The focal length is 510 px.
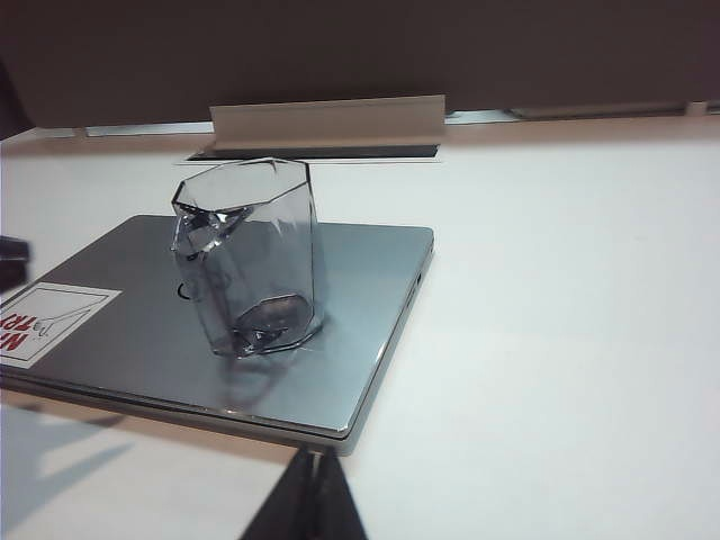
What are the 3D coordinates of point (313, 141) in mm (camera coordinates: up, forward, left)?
(191, 767, 80)

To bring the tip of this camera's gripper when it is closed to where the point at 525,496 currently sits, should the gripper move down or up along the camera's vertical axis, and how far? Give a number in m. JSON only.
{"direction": "down", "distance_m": 0.071}

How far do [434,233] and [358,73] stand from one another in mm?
364

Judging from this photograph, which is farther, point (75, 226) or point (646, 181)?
point (75, 226)

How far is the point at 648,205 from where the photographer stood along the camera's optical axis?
0.47 m

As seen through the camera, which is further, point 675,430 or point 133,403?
point 133,403

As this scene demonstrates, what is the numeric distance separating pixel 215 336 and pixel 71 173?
0.61 m

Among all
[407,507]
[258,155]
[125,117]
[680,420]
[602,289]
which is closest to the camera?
[407,507]

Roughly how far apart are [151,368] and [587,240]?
1.152 feet

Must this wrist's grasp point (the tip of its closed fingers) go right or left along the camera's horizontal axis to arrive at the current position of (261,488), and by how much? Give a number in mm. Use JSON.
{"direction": "left", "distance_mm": 45}

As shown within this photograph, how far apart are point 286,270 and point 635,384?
8.31 inches

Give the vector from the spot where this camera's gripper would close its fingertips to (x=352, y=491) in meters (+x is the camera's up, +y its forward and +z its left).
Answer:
(-0.074, 0.160, -0.002)

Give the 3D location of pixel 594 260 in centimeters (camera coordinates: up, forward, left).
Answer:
(0.6, 40.6, -18.0)

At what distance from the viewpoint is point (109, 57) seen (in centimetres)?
82.8

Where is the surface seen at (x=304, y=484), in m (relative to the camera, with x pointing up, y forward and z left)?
(-0.038, 0.091, 0.011)

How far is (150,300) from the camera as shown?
393mm

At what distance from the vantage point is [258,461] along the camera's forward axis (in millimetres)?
278

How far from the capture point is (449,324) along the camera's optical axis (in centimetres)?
35.8

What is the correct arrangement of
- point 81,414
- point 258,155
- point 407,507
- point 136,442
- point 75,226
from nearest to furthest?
point 407,507 < point 136,442 < point 81,414 < point 75,226 < point 258,155

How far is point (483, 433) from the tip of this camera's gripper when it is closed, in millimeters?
201

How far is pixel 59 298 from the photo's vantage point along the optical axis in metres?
0.41

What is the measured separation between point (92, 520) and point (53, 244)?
387mm

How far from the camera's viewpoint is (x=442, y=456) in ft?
0.88

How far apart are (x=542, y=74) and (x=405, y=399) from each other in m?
0.54

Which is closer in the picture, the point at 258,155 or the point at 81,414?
the point at 81,414

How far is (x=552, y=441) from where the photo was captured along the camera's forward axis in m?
0.27

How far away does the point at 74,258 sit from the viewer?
469 millimetres
